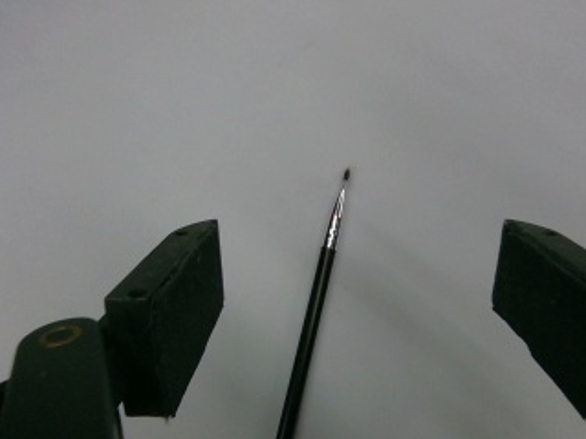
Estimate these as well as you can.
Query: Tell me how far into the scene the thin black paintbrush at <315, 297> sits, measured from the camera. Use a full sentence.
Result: The depth of the thin black paintbrush at <315, 297> is 152 mm.
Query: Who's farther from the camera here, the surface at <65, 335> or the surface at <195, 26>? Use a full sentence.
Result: Comparing the surface at <195, 26> and the surface at <65, 335>, the more distant object is the surface at <195, 26>.
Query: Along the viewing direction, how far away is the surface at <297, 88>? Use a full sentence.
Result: By my estimate, the surface at <297, 88> is 184 mm from the camera.
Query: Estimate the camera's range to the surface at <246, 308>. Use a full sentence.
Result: Seen from the camera, the surface at <246, 308> lies at a depth of 154 mm.
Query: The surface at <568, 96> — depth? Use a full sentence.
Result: The range from the camera to the surface at <568, 96> is 176 mm.
